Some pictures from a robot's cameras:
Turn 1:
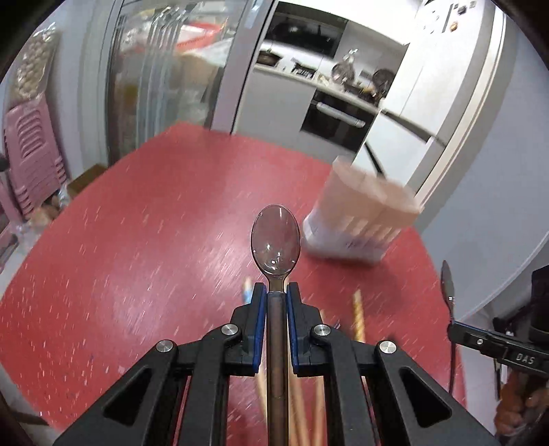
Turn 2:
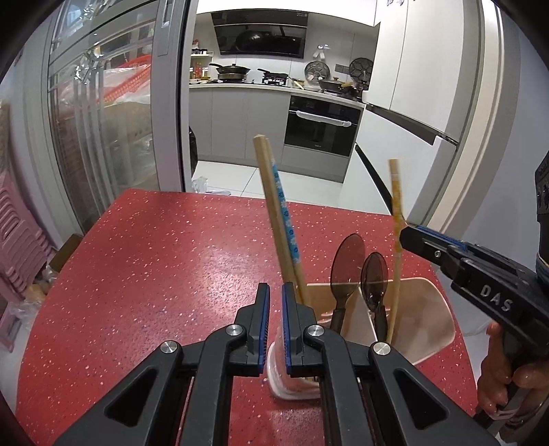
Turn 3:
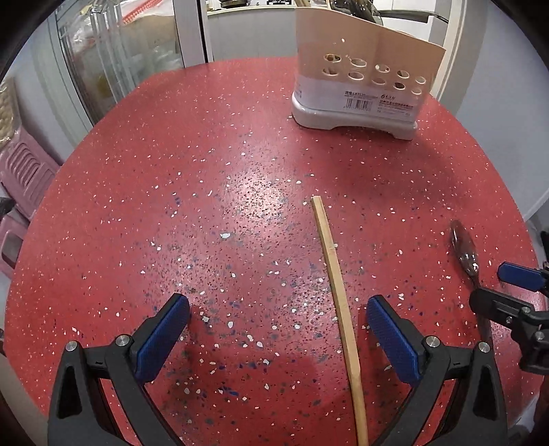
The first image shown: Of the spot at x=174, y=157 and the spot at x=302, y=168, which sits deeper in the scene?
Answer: The spot at x=302, y=168.
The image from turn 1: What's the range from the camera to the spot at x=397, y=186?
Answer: Roughly 30.3 centimetres.
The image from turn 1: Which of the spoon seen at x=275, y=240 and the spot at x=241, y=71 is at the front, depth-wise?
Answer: The spoon seen at x=275, y=240.
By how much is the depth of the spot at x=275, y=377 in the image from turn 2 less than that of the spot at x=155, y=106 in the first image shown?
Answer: 38.5 centimetres.
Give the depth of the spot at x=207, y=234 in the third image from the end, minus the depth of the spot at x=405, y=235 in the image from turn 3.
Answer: 14.9 centimetres.
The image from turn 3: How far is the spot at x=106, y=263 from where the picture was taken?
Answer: Roughly 12.1 centimetres.
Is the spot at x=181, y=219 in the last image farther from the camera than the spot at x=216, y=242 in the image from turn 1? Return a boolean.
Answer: False
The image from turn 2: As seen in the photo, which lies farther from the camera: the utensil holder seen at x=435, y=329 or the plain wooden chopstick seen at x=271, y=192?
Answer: The utensil holder.
